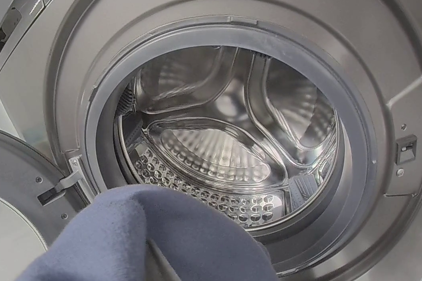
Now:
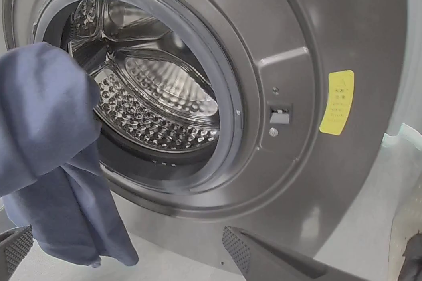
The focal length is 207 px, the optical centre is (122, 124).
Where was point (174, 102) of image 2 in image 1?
[223, 173]
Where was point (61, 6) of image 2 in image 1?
[141, 60]
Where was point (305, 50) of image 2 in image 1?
out of view
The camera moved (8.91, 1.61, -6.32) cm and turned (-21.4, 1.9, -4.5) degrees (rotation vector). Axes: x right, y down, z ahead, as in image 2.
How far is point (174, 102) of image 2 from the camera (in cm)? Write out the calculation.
Match in image 1: (223, 173)
Lens distortion: too large to triangulate
Depth ~ 56.5 cm
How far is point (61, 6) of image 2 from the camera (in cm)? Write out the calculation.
Match in image 1: (141, 60)
Lens distortion: too large to triangulate
Depth ~ 21.5 cm
